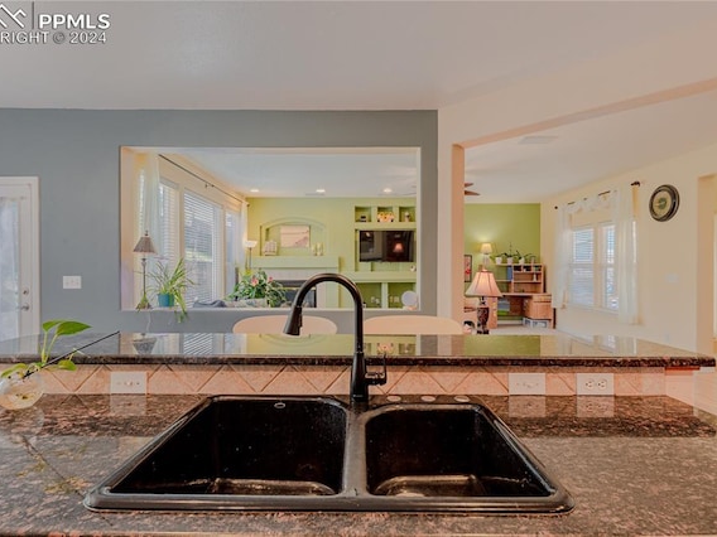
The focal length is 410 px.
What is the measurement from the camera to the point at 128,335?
1.54m

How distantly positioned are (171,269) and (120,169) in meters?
1.45

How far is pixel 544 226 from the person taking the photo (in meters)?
8.48

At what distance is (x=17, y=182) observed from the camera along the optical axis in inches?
139

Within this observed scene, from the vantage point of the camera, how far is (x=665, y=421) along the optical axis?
956 mm

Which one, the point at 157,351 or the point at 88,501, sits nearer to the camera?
the point at 88,501

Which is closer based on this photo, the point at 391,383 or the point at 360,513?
the point at 360,513

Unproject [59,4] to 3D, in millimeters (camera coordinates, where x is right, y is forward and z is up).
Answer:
(-1528, 2102, 1354)

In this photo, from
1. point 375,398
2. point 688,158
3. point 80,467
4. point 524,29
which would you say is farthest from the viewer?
point 688,158

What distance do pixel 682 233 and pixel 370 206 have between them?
16.0 feet

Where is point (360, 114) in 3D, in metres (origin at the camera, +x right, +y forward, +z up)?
(0.02, 3.58, 1.34)

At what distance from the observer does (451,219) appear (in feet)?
11.5

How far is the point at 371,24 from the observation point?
7.42ft

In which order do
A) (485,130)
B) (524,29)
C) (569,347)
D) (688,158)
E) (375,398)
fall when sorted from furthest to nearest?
(688,158), (485,130), (524,29), (569,347), (375,398)

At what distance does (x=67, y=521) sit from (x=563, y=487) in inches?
28.8

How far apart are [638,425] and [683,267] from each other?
16.9 ft

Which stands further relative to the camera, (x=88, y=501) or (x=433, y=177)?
(x=433, y=177)

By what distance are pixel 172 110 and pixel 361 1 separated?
7.36 feet

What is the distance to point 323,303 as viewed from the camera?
7797 millimetres

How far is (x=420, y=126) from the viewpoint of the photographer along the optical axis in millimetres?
3580

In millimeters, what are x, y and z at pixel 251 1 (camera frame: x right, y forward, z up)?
(-539, 2081, 1349)

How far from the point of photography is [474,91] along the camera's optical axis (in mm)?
3178

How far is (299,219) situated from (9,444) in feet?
24.2
